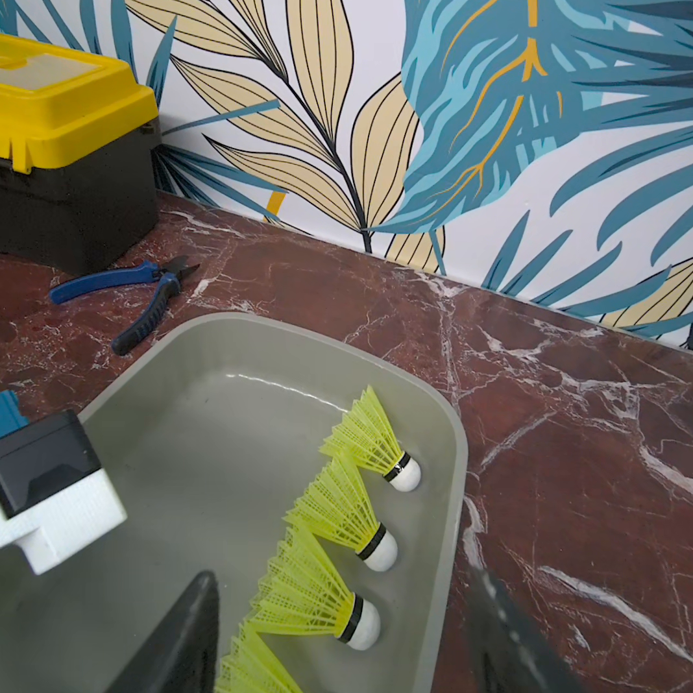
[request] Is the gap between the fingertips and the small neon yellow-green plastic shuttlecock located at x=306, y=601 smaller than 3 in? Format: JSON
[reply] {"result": false}
